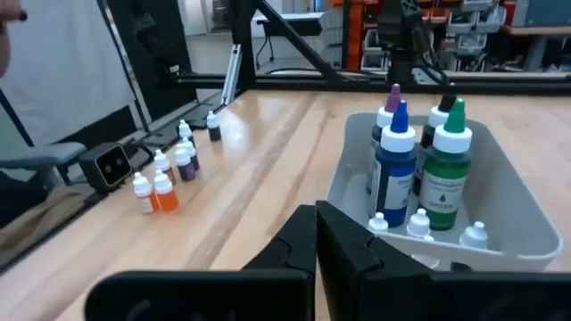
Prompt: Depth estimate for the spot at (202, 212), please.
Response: It's roughly 32.3 centimeters from the lens.

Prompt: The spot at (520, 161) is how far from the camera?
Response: I'd say 36.8 centimeters.

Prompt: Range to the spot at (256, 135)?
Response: Roughly 49.0 centimeters from the viewpoint.

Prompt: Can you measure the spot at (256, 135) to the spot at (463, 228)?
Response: approx 32.7 centimeters

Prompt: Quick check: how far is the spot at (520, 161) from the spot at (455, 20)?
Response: Looks like 187.5 centimeters.

